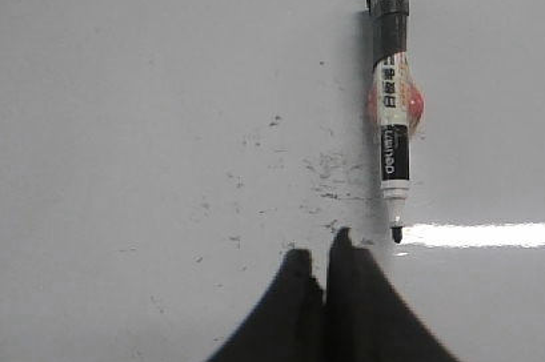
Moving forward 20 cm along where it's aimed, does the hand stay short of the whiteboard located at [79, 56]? yes
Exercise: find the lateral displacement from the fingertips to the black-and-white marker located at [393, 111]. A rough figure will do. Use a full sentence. Taken left-right from the claw, the black-and-white marker located at [393, 111] is located 3 cm right.
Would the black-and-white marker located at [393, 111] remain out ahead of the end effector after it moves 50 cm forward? no
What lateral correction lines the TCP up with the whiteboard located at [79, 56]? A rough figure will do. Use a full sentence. The TCP must translate sideways to align with the whiteboard located at [79, 56], by 13 cm left.
